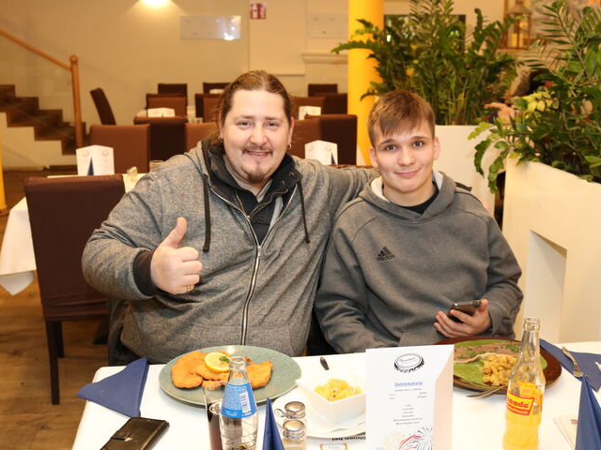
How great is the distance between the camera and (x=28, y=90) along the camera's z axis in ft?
30.9

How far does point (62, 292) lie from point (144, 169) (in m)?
1.84

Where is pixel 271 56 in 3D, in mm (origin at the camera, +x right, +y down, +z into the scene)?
(-444, -2614, 10628)

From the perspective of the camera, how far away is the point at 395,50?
5000 millimetres

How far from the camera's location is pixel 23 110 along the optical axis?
9.44m

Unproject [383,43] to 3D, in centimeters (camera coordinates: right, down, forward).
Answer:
(61, -134, 506)

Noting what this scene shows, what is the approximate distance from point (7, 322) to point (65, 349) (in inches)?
22.7

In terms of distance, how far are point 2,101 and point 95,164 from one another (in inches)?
253

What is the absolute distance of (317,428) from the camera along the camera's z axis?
1.28 meters

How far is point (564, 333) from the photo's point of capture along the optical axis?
2499mm

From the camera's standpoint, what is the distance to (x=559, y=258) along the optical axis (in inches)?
112

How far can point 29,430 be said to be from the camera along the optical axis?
2.77 meters

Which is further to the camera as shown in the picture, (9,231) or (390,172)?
(9,231)

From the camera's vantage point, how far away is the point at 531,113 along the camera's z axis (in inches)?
105

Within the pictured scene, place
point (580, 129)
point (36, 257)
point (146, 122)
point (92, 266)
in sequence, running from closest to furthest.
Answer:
point (92, 266)
point (580, 129)
point (36, 257)
point (146, 122)

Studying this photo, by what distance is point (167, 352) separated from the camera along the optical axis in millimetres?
1907

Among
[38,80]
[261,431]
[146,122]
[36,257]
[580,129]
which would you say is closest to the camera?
[261,431]

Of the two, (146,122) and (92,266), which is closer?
(92,266)

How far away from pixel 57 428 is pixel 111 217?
129 cm

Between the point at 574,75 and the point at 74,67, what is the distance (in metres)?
8.08

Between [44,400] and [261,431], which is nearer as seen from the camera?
[261,431]

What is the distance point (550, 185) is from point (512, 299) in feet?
2.64

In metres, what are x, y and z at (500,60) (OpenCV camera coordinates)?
(1.22, -1.00, 4.16)
